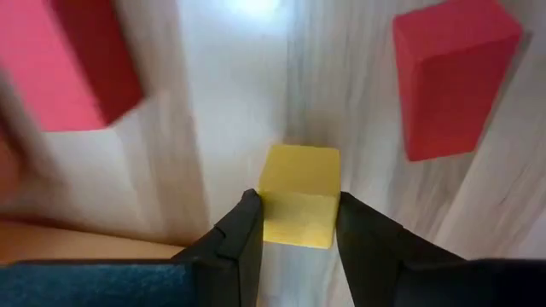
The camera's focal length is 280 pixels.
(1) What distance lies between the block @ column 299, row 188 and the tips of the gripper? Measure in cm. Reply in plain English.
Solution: Something like 1.4 cm.
